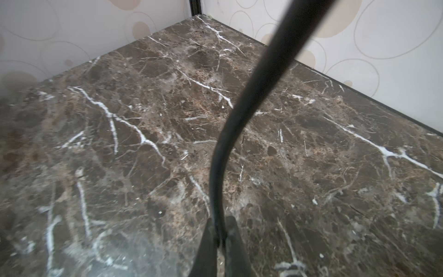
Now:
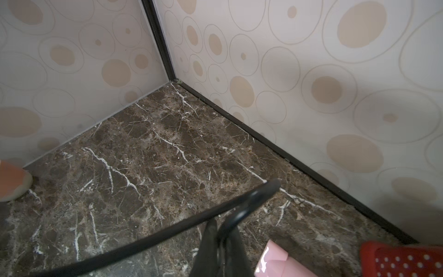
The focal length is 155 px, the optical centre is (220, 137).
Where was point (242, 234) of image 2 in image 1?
[370, 241]
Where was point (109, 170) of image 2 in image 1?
[111, 118]
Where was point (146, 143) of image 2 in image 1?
[168, 85]
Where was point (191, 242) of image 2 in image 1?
[272, 250]
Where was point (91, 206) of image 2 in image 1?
[80, 173]
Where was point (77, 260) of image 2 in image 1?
[50, 269]
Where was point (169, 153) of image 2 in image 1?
[206, 100]
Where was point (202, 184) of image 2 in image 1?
[271, 148]
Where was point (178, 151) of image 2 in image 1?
[222, 98]
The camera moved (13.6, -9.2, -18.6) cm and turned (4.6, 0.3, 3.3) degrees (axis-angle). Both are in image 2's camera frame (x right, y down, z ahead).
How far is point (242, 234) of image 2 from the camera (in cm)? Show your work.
In image 1: (370, 241)
Lens distortion: small, but non-square pixels can throw off triangulation
Depth by eye ~ 36.3 cm
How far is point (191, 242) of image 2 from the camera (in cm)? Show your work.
In image 1: (272, 250)
Lens distortion: small, but non-square pixels can throw off triangulation
Depth by eye ~ 36.0 cm
